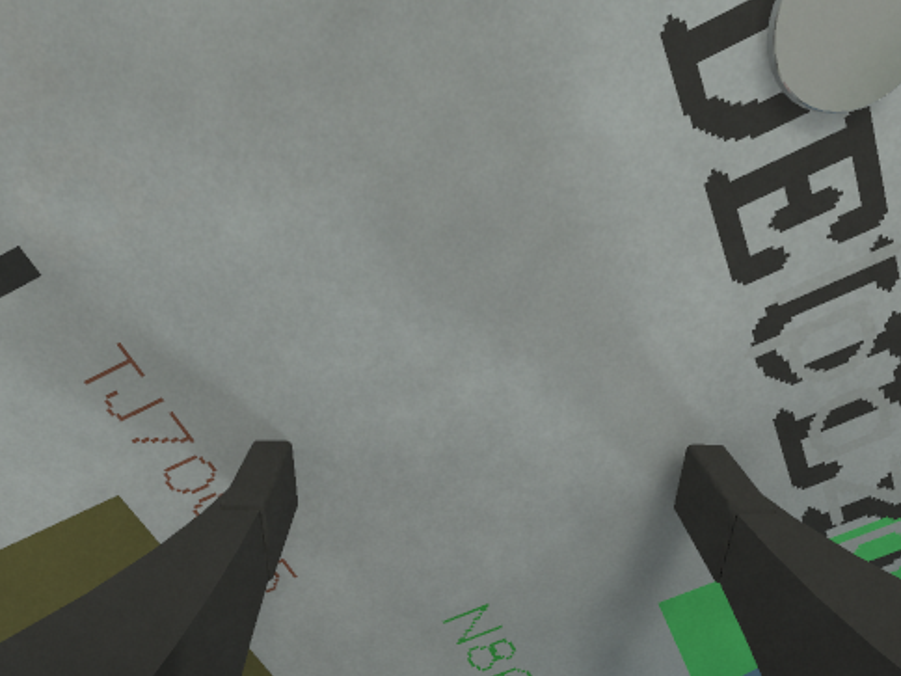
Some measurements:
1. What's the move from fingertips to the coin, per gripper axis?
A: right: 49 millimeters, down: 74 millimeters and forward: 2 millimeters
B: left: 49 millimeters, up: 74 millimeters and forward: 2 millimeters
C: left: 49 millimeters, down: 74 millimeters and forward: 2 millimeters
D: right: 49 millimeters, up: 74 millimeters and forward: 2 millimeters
D: right: 49 millimeters, up: 74 millimeters and forward: 2 millimeters
